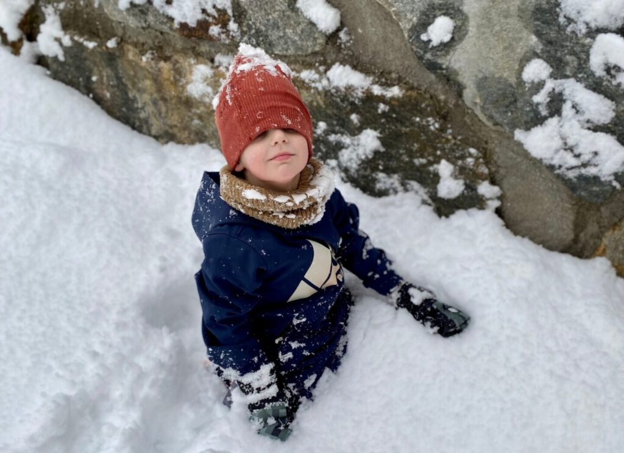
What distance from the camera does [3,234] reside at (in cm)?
149

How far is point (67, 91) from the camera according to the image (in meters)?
1.91

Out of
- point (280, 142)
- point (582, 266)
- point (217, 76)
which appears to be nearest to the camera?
point (280, 142)

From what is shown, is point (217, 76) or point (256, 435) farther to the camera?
point (217, 76)

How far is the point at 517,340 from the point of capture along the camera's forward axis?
1261mm

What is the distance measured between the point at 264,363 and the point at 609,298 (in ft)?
2.78

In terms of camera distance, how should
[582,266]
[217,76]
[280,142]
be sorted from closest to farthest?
[280,142] → [582,266] → [217,76]

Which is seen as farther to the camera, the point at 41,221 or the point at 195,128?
the point at 195,128

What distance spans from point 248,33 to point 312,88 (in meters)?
0.24

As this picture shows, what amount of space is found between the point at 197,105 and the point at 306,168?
2.22 ft

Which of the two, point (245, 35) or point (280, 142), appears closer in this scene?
point (280, 142)

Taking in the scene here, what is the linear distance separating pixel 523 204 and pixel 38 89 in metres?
1.66

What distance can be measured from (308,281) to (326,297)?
0.07 m

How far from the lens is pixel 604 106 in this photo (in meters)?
1.13

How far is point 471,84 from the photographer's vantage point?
50.5 inches

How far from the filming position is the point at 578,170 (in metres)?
1.24

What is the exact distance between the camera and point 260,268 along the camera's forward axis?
1136 mm

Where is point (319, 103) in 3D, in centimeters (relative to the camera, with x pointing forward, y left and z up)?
(152, -2, 36)

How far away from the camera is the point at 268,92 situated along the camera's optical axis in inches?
43.0

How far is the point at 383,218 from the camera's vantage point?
1.58 m

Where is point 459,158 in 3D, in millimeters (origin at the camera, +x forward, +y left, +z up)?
(1414, -399, 185)

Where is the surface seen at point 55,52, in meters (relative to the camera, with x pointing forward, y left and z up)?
(1.88, 0.92, 0.63)

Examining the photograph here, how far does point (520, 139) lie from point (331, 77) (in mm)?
526
